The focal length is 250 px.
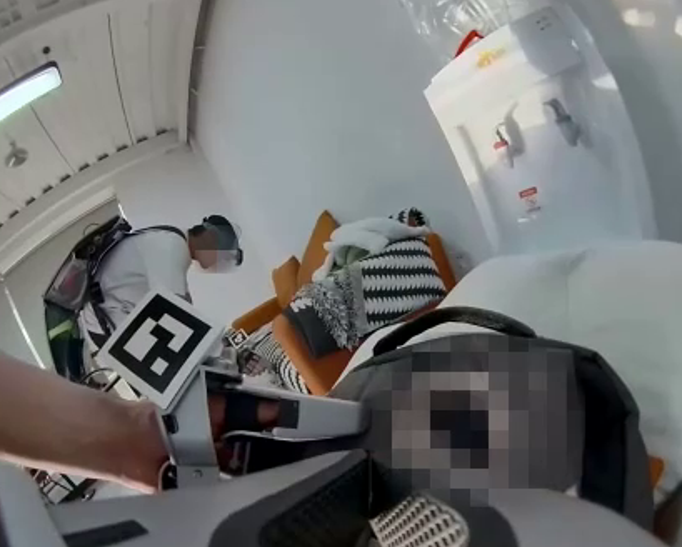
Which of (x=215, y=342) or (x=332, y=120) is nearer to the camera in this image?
(x=215, y=342)

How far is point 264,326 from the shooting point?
1.987 metres

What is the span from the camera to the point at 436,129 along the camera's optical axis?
0.741 metres

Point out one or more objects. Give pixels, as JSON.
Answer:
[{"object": "water dispenser", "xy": [542, 124]}, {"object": "white armchair", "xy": [642, 307]}]

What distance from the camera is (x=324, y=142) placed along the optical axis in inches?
46.38

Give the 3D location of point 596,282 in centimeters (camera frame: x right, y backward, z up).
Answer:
(28.1, -20.0, 0.4)

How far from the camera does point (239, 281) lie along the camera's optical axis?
256.3 centimetres

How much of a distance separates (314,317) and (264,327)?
140.6 centimetres

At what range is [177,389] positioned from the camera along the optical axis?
0.124 metres

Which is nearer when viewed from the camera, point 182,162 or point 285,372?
point 285,372

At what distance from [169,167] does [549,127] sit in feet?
11.037

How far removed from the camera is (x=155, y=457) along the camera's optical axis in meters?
0.118

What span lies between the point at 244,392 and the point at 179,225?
2.975 metres

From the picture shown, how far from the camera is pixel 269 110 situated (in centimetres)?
140.0

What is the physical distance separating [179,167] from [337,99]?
248.5 cm

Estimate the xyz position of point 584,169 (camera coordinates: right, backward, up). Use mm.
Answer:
(360, -280, 181)

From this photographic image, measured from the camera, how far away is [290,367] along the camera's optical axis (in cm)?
77.5

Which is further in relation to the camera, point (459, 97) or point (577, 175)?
point (459, 97)
